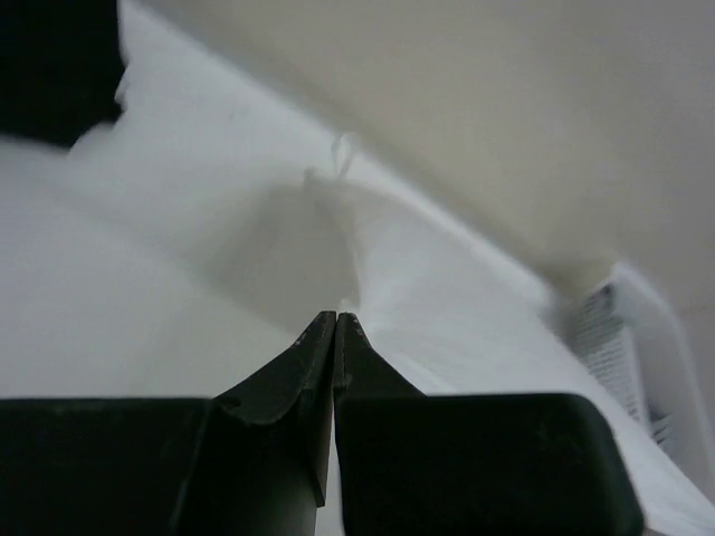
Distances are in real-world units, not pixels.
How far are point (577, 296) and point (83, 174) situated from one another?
74.8cm

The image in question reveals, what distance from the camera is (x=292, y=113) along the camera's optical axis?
52.6 centimetres

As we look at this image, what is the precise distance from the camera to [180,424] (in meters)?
0.03

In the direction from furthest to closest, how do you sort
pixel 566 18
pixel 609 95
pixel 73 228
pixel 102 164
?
pixel 609 95 > pixel 566 18 > pixel 102 164 > pixel 73 228

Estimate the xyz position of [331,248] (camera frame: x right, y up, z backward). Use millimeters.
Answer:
(-20, 29, -487)

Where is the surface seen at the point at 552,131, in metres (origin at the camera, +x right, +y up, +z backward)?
(0.249, 0.175, -0.529)

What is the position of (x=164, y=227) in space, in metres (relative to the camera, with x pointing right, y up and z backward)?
(-0.161, 0.041, -0.379)

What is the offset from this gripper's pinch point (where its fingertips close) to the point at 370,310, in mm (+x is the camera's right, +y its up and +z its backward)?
(28, -24, -336)

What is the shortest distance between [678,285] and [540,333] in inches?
11.88

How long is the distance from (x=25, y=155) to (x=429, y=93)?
408mm

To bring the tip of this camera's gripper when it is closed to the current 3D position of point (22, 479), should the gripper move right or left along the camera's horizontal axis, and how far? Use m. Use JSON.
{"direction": "left", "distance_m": 0.018}

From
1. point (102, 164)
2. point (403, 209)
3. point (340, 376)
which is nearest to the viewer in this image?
point (340, 376)

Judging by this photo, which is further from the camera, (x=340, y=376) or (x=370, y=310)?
(x=370, y=310)

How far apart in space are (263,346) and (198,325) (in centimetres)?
6.1

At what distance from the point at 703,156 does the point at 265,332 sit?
1.834ft

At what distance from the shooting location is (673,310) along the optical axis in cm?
81.6

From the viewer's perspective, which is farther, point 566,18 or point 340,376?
point 566,18

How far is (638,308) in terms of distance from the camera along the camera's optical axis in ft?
2.58

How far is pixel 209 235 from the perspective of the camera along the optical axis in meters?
0.40

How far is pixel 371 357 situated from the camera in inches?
3.91

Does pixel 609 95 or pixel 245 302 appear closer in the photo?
pixel 245 302

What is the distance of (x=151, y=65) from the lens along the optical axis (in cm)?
42.9

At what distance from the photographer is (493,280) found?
65.6 centimetres

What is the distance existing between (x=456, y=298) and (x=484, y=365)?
0.310ft

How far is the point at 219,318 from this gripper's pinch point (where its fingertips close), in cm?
25.6

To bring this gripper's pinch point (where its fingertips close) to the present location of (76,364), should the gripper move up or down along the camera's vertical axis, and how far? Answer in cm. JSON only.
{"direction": "down", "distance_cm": 4.7}

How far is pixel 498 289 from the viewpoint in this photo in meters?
0.66
